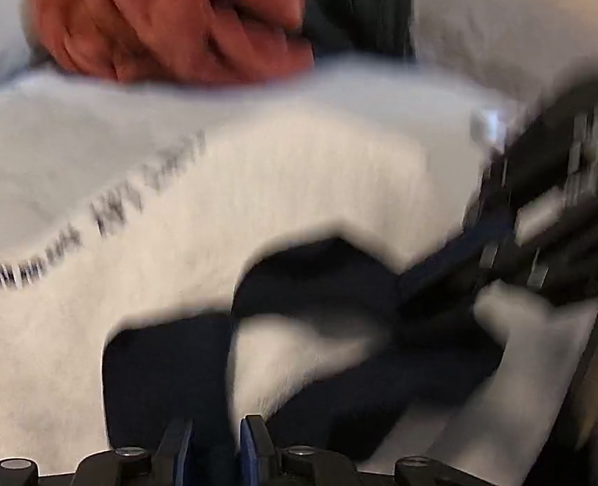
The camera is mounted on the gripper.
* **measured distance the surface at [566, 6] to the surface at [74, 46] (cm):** 89.9
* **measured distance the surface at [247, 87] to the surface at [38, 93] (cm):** 27.3
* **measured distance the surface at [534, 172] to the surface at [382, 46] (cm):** 52.2
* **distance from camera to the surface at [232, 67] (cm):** 57.8
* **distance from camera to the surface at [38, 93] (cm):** 60.7
